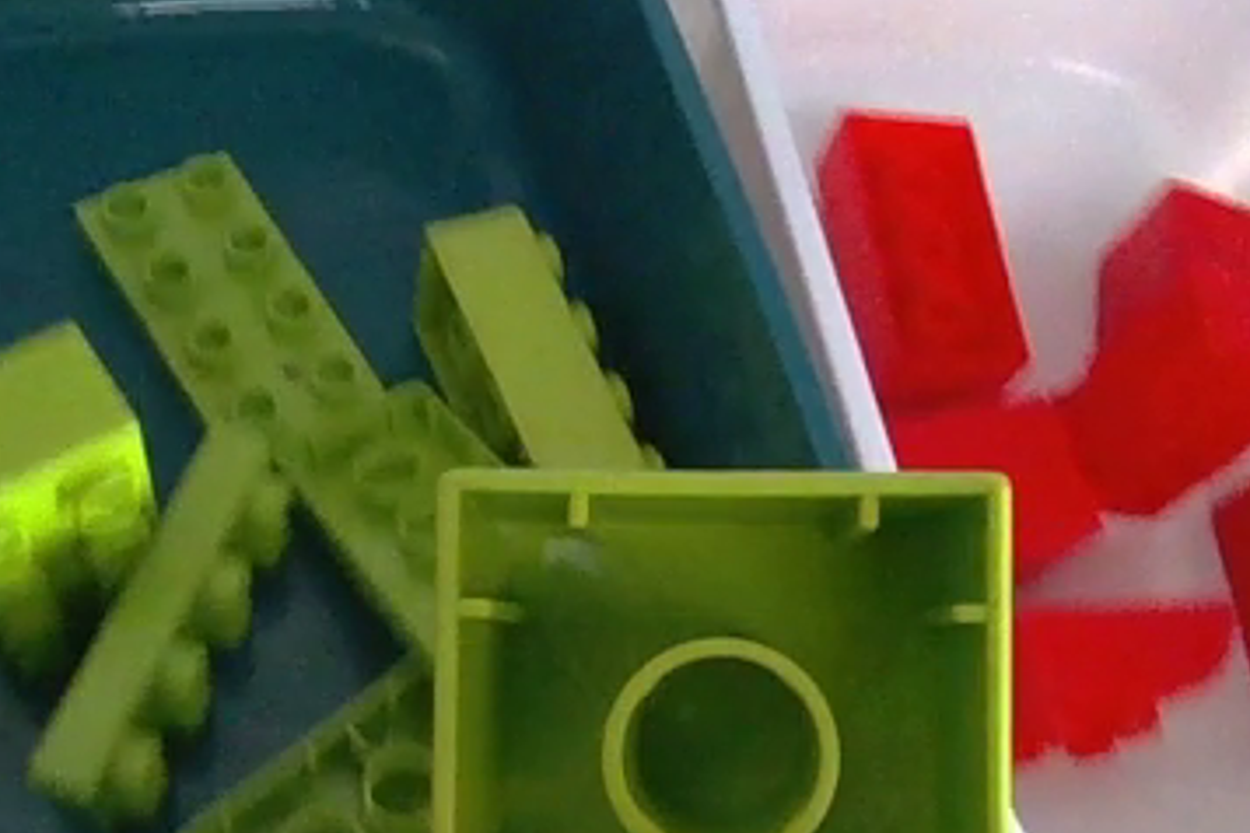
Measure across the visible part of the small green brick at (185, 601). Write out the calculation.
Real size ≈ 6.4 cm
Edge pixels: (80, 812), (265, 442)
Apparent size = sqrt((265 - 80)^2 + (812 - 442)^2) = 414 px
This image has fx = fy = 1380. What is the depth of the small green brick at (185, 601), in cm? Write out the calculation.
Depth = focal length * real size / apparent size = 1380 * 6.4 / 414 = 21.3 cm
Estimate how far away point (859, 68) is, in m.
0.333
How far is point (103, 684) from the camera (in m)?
0.204
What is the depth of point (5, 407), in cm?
18.3
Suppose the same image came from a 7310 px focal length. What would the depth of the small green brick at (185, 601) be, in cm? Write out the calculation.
Depth = focal length * real size / apparent size = 7310 * 6.4 / 414 = 113.0 cm
